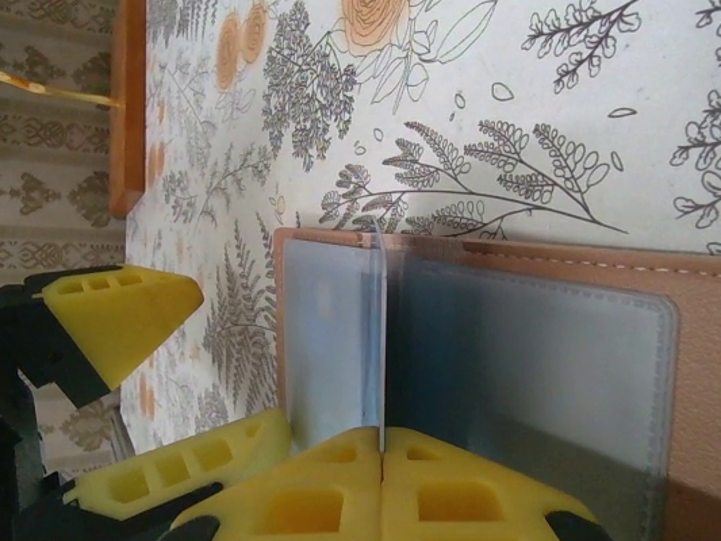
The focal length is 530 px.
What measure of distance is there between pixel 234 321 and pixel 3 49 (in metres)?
0.536

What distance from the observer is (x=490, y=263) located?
107 millimetres

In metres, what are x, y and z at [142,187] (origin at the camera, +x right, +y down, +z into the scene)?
(-0.200, -0.077, 0.488)

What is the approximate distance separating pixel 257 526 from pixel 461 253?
69 millimetres

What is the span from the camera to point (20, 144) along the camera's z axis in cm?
59.9

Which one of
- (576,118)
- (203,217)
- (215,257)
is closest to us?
(576,118)

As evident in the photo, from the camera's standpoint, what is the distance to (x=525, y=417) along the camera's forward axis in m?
0.099

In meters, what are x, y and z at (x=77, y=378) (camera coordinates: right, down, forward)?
(-0.126, 0.048, 0.238)

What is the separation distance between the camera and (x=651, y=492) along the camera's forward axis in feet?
0.258

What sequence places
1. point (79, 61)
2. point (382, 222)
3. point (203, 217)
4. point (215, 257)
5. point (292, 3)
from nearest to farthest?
point (382, 222), point (292, 3), point (215, 257), point (203, 217), point (79, 61)

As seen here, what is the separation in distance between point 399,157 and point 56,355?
18.0 centimetres

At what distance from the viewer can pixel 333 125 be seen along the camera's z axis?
6.85 inches

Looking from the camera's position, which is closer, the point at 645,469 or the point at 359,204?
the point at 645,469

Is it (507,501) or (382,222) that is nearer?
(507,501)

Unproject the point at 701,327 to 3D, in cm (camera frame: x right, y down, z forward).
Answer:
(4.8, 0.8, 7.2)

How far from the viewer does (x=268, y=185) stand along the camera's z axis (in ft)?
0.733

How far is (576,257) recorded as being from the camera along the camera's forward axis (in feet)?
0.293

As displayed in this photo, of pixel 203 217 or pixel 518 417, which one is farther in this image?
pixel 203 217

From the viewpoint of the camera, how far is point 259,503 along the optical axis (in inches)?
2.70

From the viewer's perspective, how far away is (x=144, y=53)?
0.500 m

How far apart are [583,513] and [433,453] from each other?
0.93 inches

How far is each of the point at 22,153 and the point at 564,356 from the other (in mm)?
676

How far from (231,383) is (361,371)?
14.4 centimetres
